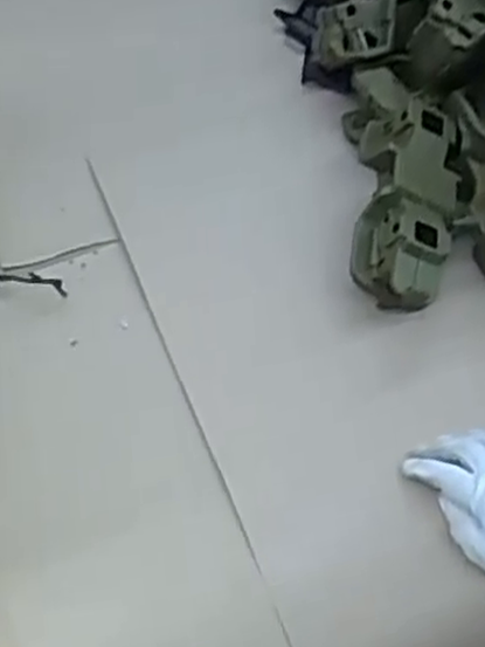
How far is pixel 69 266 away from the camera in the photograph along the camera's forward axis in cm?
77.1

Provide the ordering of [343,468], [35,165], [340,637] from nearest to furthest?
[340,637], [343,468], [35,165]

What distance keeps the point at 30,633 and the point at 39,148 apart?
1.720 ft

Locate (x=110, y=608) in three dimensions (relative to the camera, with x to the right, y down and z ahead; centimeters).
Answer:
(-9.6, 20.7, 62.5)

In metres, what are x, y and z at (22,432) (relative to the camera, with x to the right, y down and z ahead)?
(-0.175, 0.087, 0.698)

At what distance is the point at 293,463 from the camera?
27.14 inches

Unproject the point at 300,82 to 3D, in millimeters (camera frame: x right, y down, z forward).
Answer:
(54, -224, 889)

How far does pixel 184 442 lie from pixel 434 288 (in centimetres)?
23.1

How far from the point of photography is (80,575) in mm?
640

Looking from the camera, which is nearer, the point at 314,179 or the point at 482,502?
the point at 482,502

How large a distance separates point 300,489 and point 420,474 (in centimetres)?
9.0

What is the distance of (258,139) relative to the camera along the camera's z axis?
36.81 inches

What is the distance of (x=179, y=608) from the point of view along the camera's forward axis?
626 mm

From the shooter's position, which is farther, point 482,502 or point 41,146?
point 41,146

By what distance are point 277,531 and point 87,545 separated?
144 mm

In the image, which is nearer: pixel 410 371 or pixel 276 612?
pixel 276 612

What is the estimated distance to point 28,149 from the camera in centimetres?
93.1

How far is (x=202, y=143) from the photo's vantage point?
3.071 ft

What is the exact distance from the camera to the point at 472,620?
604 mm

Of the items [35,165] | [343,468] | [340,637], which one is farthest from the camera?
[35,165]

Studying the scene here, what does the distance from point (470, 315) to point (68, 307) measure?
13.15 inches

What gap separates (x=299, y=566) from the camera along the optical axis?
64.1 cm

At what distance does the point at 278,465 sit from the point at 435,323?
0.581 feet
